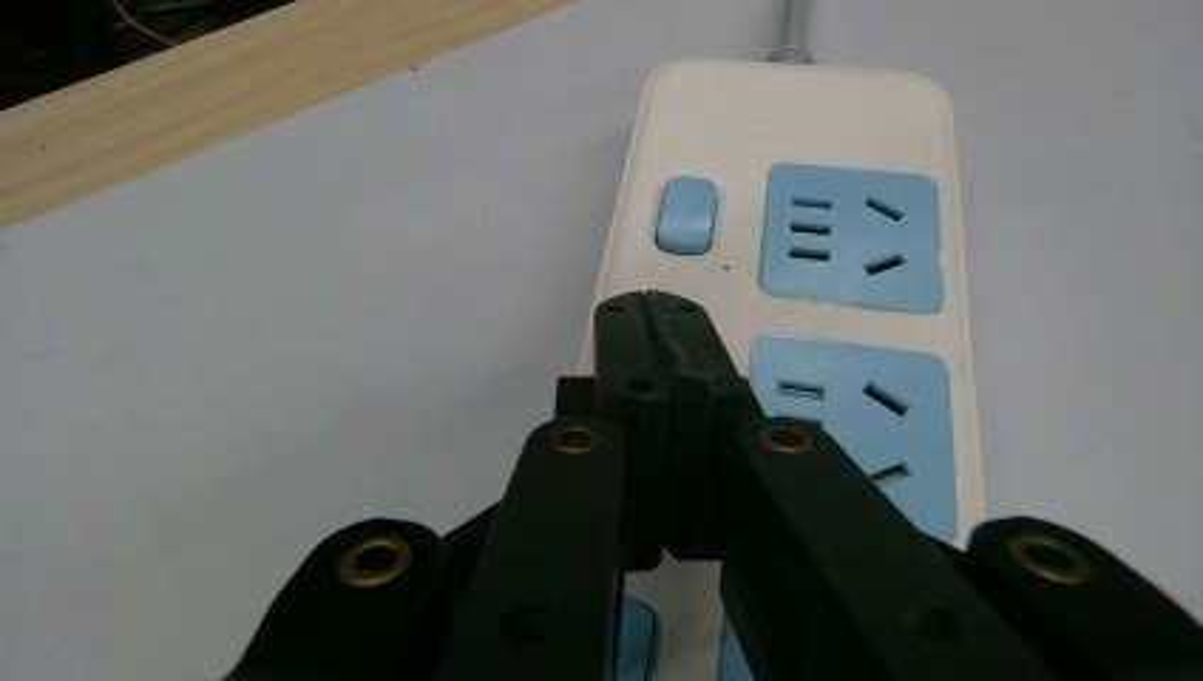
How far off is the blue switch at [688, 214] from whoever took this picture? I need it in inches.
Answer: 5.1
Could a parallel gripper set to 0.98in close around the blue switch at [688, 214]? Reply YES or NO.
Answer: YES
